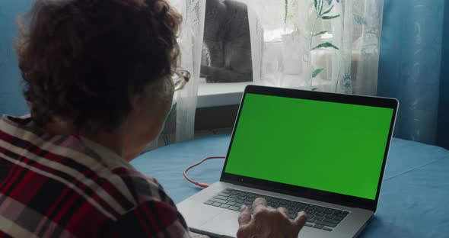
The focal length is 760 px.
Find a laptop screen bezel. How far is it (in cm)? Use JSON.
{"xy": [302, 189], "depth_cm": 156.6}
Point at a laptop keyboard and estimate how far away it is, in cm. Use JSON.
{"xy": [292, 207], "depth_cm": 150.9}
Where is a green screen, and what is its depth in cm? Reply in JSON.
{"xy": [311, 143], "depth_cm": 161.1}
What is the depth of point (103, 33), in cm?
111.4
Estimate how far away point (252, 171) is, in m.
1.631
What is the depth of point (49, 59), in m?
1.128
